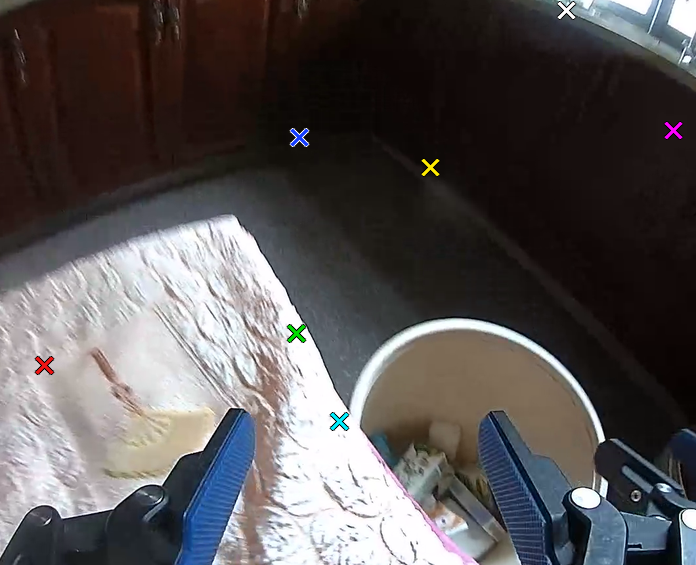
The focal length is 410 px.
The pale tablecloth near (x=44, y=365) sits 0.231 m from the camera.
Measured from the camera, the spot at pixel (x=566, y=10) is 0.764 m away.
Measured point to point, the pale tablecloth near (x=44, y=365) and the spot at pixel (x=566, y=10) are 1.218 m apart.
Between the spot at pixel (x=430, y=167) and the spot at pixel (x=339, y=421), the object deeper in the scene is the spot at pixel (x=430, y=167).
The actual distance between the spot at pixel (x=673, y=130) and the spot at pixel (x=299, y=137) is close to 1.249 m.
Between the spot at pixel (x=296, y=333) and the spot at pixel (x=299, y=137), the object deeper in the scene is the spot at pixel (x=299, y=137).
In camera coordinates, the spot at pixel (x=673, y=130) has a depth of 0.668 m.
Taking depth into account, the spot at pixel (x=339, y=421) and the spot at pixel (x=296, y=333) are 0.067 m apart.
